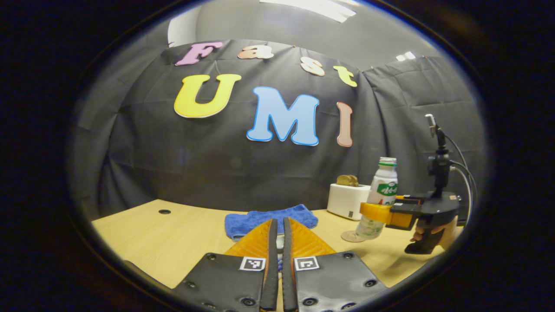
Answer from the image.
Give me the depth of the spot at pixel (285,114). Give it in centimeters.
Depth: 70.3 cm.
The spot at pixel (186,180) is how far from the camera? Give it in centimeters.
It's about 56.8 cm away.
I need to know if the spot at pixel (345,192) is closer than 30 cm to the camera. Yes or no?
No
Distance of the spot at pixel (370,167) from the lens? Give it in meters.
I'd estimate 0.814 m.
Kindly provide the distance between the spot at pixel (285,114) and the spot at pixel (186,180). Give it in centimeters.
roughly 63.3 cm
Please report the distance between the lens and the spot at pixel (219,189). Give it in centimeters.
The spot at pixel (219,189) sits about 61.7 cm away.
